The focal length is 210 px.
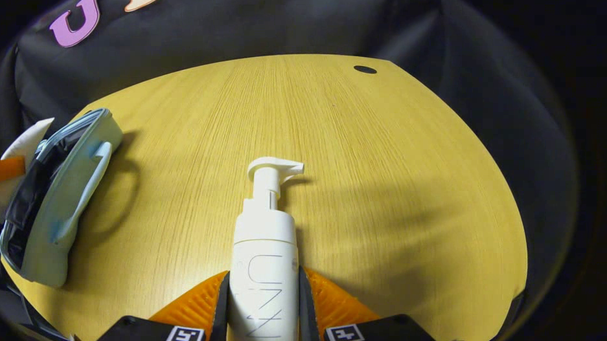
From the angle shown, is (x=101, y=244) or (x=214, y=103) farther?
(x=214, y=103)

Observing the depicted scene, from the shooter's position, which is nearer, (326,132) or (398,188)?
(398,188)

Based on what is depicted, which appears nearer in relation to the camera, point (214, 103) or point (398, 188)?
point (398, 188)

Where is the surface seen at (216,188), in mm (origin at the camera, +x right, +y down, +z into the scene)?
(-94, 21, 208)

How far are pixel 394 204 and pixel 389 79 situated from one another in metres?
0.398

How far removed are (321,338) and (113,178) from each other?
335mm

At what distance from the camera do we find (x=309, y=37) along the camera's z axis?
522mm

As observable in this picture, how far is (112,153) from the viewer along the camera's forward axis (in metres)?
0.242

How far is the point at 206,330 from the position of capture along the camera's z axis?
0.185ft

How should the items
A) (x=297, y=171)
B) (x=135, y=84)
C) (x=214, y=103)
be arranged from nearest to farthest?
(x=297, y=171), (x=214, y=103), (x=135, y=84)

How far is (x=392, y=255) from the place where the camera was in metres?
0.166

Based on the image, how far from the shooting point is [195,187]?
0.683 feet

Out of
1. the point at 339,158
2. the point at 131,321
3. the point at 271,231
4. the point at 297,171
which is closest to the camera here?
the point at 131,321

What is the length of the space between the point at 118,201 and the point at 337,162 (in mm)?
287

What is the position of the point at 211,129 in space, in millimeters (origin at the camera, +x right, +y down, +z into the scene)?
(-133, -72, 280)

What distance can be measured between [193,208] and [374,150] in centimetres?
22.9

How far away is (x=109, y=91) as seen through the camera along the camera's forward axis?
458 millimetres

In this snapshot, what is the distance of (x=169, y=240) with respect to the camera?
6.38 inches

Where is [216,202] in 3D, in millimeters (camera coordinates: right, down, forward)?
(-89, 36, 197)

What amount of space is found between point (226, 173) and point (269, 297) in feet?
0.544

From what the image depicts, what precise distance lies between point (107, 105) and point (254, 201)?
66.8cm

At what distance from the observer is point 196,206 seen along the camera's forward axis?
0.192m

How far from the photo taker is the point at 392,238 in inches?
7.01
